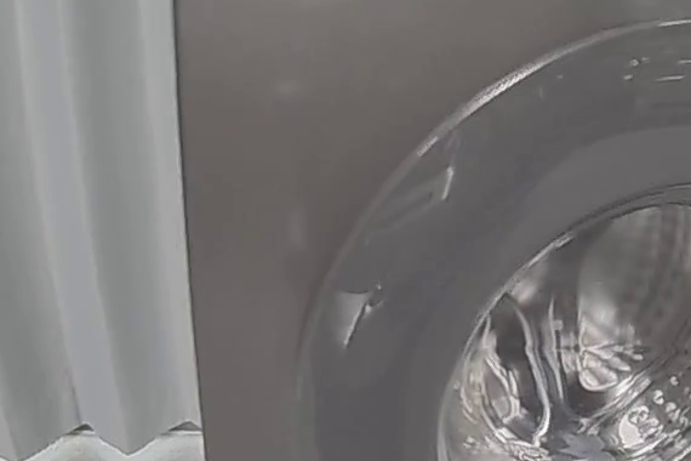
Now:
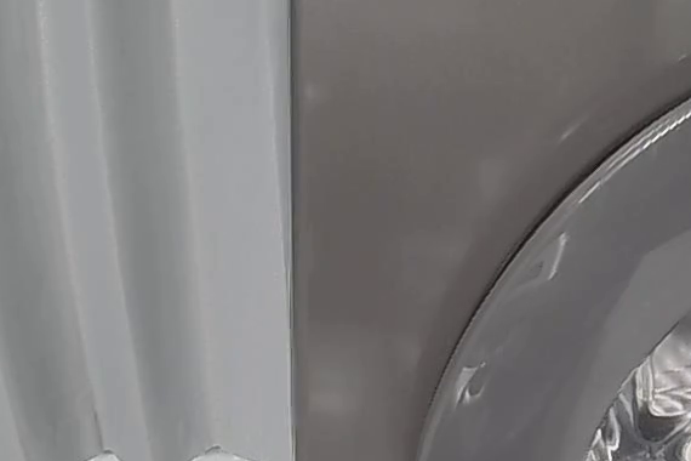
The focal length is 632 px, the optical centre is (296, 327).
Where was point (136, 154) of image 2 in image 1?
[103, 151]
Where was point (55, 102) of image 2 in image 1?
[29, 103]
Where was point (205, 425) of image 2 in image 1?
[175, 402]
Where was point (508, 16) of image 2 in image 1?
[350, 20]
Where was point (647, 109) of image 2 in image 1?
[480, 92]
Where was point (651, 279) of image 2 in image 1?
[484, 238]
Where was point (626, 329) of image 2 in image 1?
[467, 282]
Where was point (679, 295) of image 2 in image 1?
[516, 252]
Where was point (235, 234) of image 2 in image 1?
hidden
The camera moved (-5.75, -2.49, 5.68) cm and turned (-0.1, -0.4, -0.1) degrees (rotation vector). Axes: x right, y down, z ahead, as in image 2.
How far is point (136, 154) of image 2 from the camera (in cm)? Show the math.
Match in image 1: (103, 151)
Lens distortion: too large to triangulate
Depth by eye ≈ 81.2 cm
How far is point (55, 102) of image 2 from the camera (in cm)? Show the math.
Match in image 1: (29, 103)
Lens distortion: too large to triangulate
Depth by eye ≈ 79.1 cm
